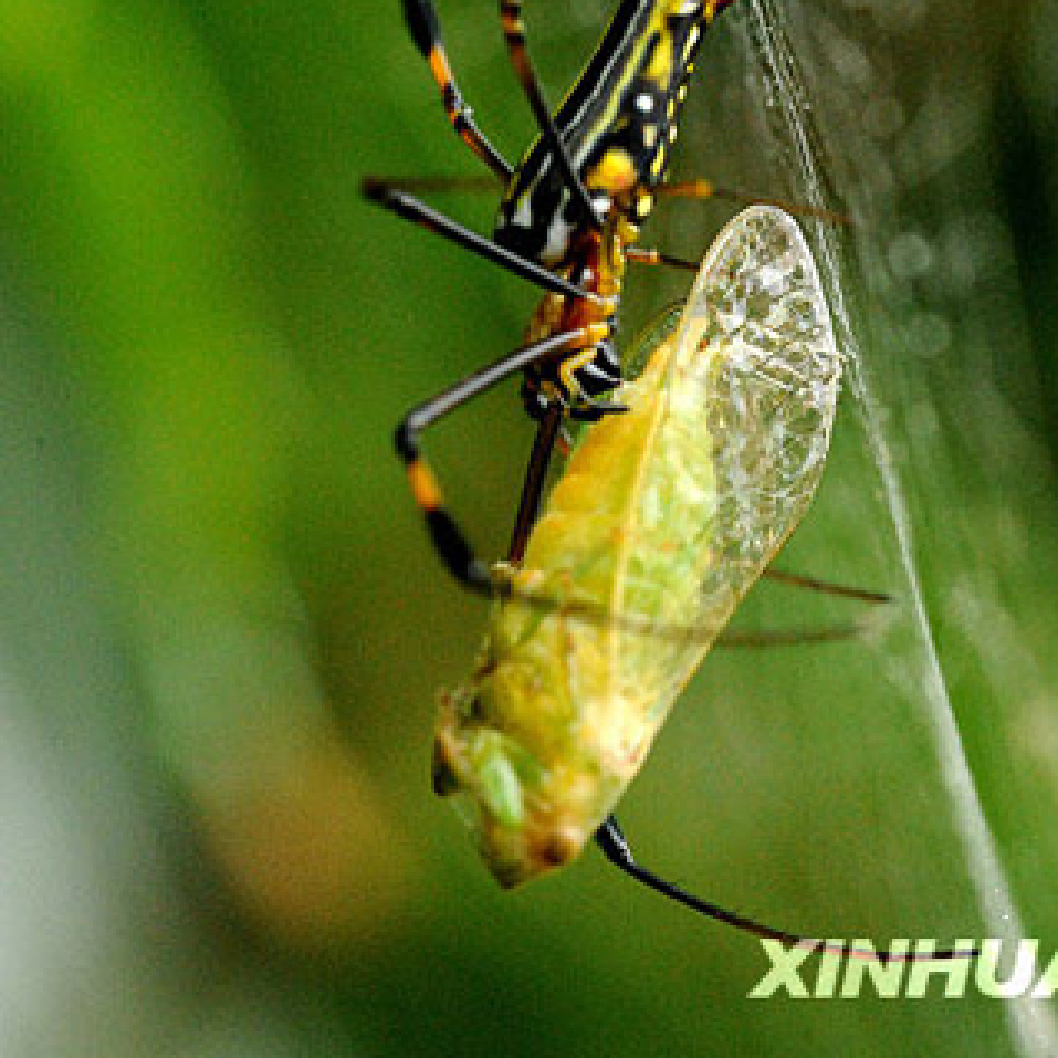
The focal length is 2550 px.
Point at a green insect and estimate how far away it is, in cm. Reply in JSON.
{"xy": [648, 558], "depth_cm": 15.4}
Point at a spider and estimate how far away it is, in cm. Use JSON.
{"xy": [575, 144], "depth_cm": 17.1}
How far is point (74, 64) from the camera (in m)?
0.203
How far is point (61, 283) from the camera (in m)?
0.202
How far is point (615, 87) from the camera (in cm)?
16.9
